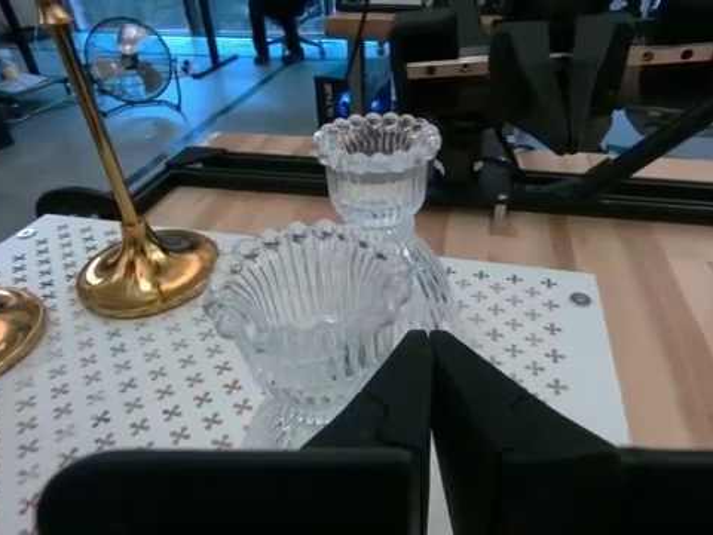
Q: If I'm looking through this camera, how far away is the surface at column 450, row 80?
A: 10.9 inches.
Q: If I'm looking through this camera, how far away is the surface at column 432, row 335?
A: 4.1 inches.
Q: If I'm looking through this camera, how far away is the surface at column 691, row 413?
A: 13.5 inches.
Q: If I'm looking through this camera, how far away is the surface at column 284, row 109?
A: 130.2 inches.
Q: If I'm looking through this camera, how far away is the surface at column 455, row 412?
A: 3.0 inches.
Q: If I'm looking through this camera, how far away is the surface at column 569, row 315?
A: 8.7 inches.
